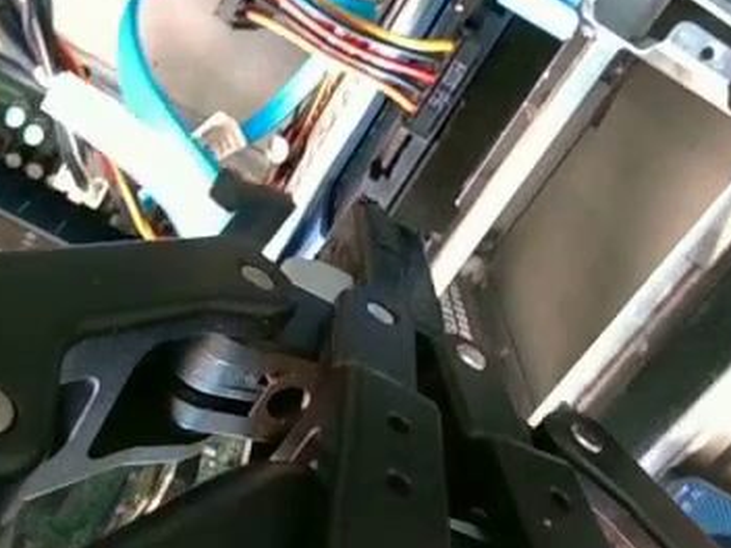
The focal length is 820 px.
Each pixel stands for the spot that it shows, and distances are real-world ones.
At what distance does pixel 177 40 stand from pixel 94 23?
34 mm

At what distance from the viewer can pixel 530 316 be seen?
0.30 meters

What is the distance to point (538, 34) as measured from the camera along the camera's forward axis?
18.2cm

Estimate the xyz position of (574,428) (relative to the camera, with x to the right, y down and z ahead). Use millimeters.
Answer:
(30, 23, 121)

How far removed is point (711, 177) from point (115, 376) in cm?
18.0

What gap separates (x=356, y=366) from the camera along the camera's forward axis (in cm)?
10.4

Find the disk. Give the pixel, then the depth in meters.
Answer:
(476,90), 0.187 meters

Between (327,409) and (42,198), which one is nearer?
(327,409)

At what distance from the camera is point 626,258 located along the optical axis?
252 millimetres

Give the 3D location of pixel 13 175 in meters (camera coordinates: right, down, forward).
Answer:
(-0.143, -0.040, 0.326)

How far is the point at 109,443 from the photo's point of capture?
102 mm

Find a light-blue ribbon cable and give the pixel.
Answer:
(138, 65)

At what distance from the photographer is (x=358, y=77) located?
0.19 m

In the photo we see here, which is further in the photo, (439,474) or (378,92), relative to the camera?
(378,92)

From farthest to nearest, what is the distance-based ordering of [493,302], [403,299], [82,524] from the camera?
[82,524] > [493,302] > [403,299]

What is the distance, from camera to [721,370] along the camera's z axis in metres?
0.19

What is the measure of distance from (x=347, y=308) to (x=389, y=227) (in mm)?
36

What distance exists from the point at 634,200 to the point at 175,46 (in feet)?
0.61

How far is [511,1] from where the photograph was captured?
0.17 m
